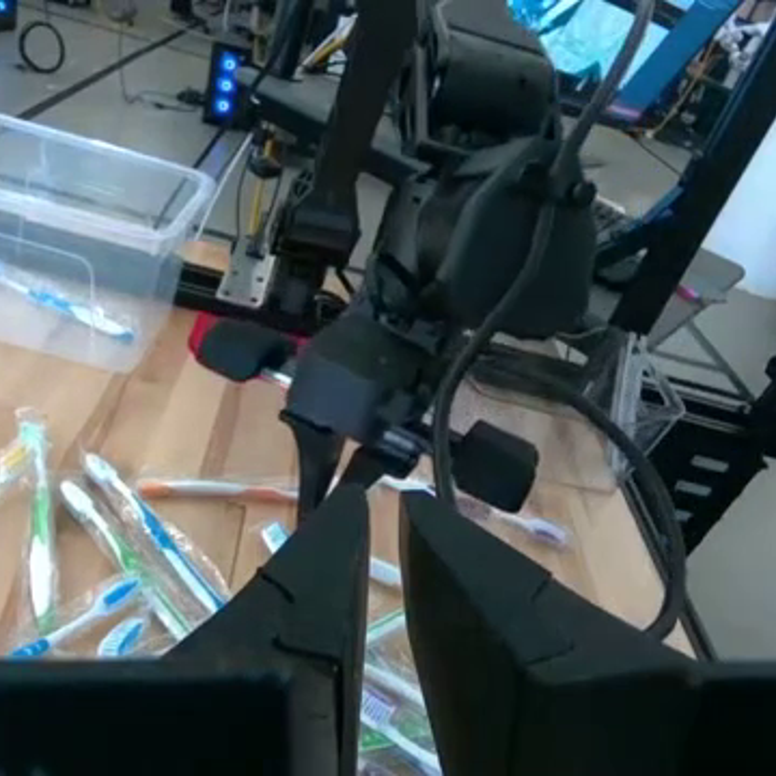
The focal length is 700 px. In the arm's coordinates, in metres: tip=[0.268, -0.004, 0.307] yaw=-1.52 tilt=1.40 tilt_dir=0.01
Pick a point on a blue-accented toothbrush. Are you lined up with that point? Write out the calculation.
Blue-accented toothbrush: pixel (102, 473)
Going straight down, the gripper lands: below the picture
Offset right in the picture ≈ -0.105 m
Offset up in the picture ≈ 0.329 m
Picture right, in the arm's axes = (cos(yaw), sin(yaw)) = (cos(-1.52), sin(-1.52)) = (0.051, -0.999)
Picture up, in the arm's axes = (-sin(yaw), cos(yaw)) = (0.999, 0.051)
Move = offset right × picture right + offset up × picture up = -0.105 × (0.051, -0.999) + 0.329 × (0.999, 0.051) = (0.323, 0.122) m
New position = tip + move = (0.268, -0.004) + (0.323, 0.122) = (0.591, 0.118) m
Distance to move = √(0.323² + 0.122²) = 0.345 m
Lined up (within 0.02 m)? 0.345 ≥ 0.02, so no
